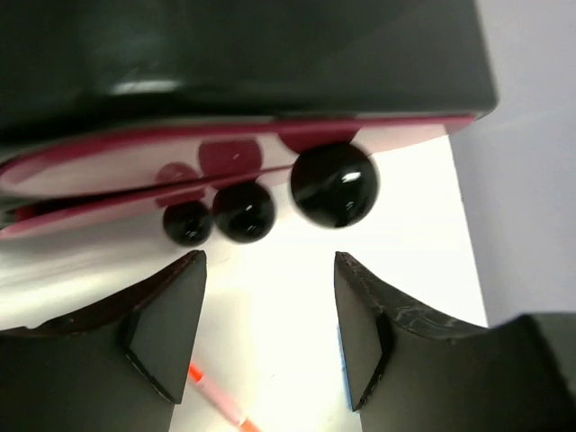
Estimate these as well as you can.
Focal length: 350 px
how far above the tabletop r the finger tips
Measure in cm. 11.2 cm
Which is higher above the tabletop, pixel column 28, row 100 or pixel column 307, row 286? pixel column 28, row 100
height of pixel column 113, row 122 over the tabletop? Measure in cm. 18.0 cm
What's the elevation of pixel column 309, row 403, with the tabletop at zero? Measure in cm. 0.0 cm
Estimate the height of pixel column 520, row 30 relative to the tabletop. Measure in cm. 10.1 cm
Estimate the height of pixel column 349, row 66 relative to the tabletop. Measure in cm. 18.4 cm
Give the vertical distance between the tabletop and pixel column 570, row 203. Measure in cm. 11.6 cm
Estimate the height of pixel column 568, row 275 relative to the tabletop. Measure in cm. 9.8 cm
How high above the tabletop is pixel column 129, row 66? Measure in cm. 18.3 cm
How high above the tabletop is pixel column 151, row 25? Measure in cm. 18.4 cm
